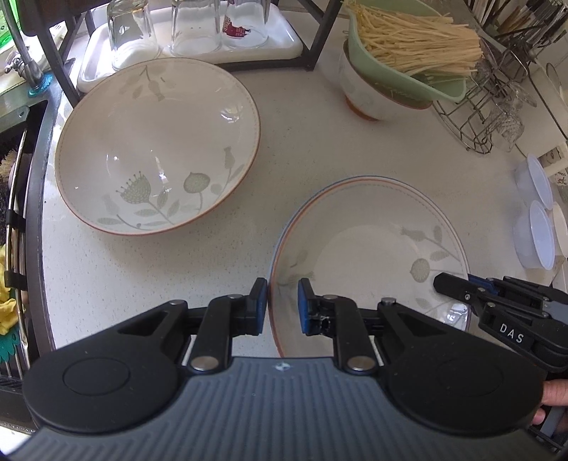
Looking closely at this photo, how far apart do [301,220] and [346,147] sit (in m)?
0.126

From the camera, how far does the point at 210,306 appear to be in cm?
9.2

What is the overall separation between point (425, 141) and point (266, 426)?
0.361 metres

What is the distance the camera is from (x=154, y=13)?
0.798 feet

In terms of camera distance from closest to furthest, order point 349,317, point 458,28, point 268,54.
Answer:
point 349,317, point 458,28, point 268,54

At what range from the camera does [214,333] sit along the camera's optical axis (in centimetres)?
7.4

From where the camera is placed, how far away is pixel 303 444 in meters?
0.035

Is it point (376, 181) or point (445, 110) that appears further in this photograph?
point (445, 110)

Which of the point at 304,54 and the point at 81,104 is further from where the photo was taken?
the point at 304,54

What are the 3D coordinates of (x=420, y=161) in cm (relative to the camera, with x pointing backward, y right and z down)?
(-29.3, 16.8, -7.5)

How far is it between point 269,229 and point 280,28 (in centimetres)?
27.4

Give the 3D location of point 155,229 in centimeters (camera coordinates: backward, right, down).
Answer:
(-16.7, -8.8, 0.5)

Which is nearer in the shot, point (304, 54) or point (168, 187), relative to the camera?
point (168, 187)

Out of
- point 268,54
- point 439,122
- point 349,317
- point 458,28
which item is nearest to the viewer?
point 349,317

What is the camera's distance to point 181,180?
0.699 feet

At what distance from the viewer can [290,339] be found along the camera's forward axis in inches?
6.44

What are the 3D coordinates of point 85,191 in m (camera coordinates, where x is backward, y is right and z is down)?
(-0.173, -0.163, -0.025)

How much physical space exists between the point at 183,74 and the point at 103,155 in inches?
4.37

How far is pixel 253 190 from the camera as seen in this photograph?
229mm

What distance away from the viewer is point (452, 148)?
32.3 cm

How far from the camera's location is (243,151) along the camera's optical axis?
0.684 feet

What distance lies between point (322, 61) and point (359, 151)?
14.9cm

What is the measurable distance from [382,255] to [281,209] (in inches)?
3.99
